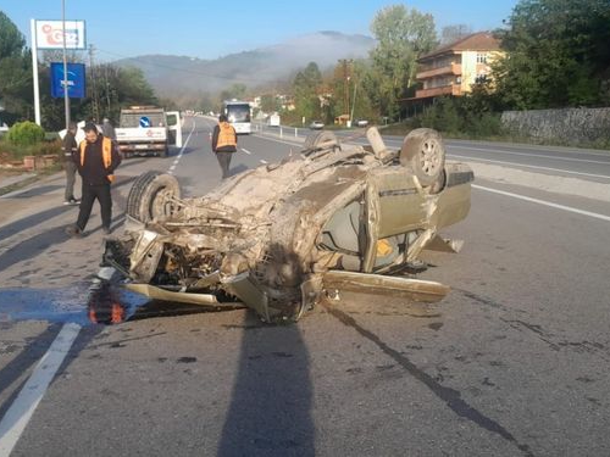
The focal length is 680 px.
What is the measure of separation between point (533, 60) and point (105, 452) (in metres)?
52.6

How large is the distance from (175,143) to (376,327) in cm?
3118

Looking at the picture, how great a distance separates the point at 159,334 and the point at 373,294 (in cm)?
187

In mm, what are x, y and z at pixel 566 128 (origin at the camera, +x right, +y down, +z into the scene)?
(16085, -6156, 42608)

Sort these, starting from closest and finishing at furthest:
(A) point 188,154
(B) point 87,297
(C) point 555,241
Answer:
(B) point 87,297 < (C) point 555,241 < (A) point 188,154

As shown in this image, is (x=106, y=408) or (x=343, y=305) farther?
(x=343, y=305)

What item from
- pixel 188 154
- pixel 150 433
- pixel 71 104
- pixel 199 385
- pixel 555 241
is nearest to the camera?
pixel 150 433

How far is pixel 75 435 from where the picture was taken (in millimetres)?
3631

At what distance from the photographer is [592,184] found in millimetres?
14626

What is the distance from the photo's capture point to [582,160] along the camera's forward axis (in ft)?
85.7

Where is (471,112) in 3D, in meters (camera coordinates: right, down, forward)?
(13.85, -9.66, 57.34)

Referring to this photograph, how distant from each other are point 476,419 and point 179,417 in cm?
167

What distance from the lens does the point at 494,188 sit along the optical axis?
1635cm

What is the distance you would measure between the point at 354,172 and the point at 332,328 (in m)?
1.65

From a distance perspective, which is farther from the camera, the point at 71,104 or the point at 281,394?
the point at 71,104

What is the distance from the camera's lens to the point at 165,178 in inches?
286

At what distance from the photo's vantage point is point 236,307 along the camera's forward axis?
5.98 meters

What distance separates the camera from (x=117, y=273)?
24.3ft

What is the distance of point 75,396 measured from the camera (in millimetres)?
4146

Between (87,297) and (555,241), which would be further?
(555,241)

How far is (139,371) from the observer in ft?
15.1

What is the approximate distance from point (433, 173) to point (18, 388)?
4678 mm

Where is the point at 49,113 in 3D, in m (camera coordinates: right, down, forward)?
(-25.62, -11.50, 67.21)
